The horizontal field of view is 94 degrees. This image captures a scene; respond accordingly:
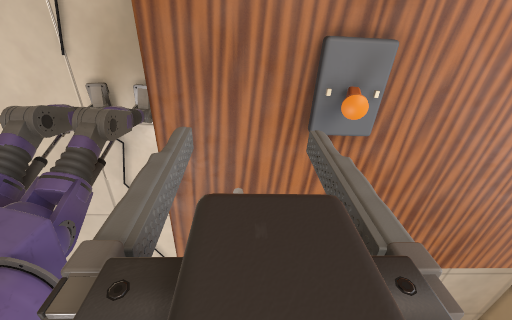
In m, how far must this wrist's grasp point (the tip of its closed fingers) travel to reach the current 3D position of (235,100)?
0.212

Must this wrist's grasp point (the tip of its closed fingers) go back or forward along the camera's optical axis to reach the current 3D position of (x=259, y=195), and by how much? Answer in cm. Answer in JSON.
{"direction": "back", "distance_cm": 11.7}

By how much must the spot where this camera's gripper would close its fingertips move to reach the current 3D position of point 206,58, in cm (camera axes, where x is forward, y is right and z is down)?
(16.4, -6.6, -12.7)

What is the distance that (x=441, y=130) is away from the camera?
404 millimetres

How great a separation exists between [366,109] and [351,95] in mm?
24

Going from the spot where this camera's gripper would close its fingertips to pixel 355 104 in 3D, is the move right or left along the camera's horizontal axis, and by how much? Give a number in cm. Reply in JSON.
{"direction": "right", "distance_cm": 11.8}

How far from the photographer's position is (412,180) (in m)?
0.456

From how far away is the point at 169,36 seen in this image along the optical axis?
317 mm

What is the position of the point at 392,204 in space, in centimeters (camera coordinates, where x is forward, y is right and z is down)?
(48.5, 27.8, 9.1)

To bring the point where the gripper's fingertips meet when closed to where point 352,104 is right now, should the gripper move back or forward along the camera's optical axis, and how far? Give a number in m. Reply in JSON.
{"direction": "forward", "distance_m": 0.107}

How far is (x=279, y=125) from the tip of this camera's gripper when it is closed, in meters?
0.227

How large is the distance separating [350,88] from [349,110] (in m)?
0.061

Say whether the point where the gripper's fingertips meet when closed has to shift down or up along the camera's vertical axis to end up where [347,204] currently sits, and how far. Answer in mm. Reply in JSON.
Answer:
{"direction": "down", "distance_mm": 34}

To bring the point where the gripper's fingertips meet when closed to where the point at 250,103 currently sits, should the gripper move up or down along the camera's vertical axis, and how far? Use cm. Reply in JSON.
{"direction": "up", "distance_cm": 7.3}

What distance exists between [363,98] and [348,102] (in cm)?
1.6

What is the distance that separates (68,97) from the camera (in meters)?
1.083

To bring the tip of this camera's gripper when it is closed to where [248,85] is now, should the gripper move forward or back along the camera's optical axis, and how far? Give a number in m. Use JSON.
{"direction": "forward", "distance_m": 0.185}

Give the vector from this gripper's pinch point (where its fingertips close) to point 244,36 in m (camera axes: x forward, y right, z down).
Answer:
(0.152, -0.012, -0.152)

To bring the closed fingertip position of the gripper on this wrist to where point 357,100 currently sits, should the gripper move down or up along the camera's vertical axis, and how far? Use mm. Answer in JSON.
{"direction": "up", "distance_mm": 54}

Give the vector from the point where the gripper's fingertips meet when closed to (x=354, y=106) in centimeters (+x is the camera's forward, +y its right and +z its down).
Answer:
(10.7, 11.7, -4.7)
